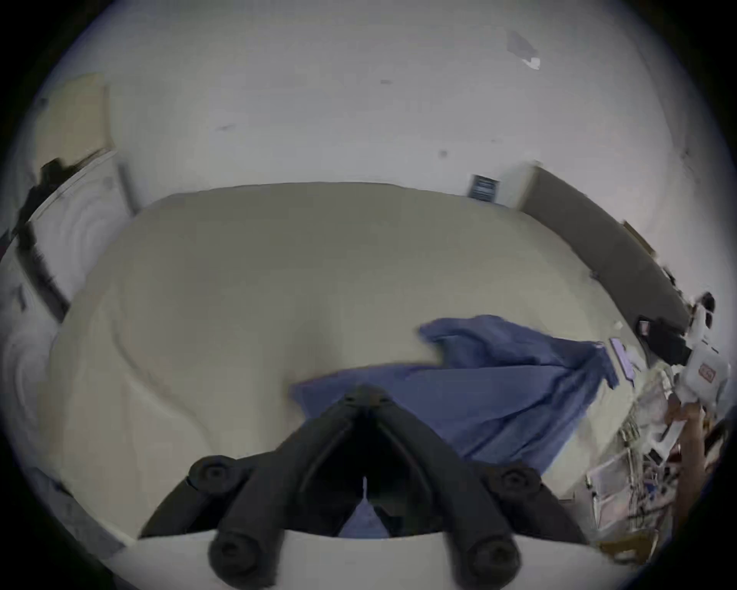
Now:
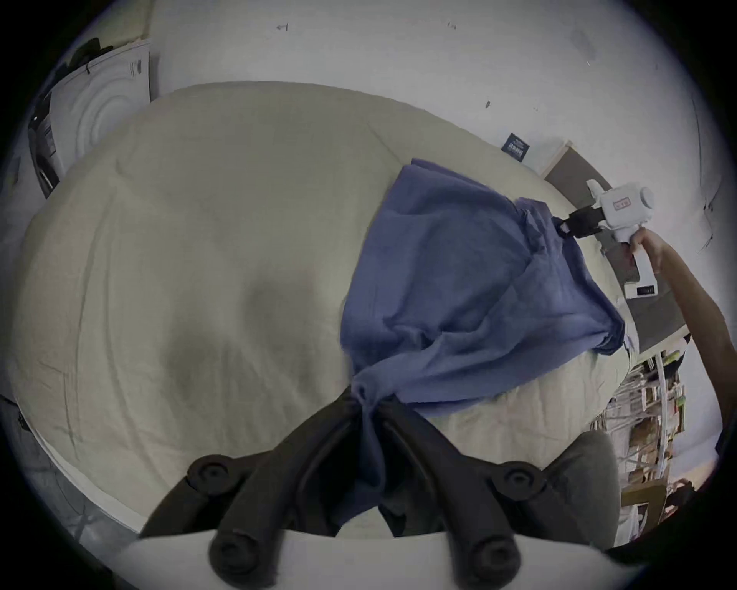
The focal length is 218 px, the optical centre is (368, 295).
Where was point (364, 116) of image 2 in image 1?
[308, 238]
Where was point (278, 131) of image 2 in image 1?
[226, 301]
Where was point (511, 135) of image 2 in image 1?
[476, 177]
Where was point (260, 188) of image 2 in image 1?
[220, 390]
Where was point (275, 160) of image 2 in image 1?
[226, 351]
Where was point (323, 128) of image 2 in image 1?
[264, 283]
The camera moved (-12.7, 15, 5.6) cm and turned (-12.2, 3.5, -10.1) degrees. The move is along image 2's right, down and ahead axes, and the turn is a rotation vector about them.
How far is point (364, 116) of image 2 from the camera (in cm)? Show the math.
Match in image 1: (308, 238)
Lens distortion: too large to triangulate
Estimated depth ≈ 39.2 cm
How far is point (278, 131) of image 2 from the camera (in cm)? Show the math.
Match in image 1: (226, 301)
Lens distortion: too large to triangulate
Estimated depth ≈ 25.6 cm
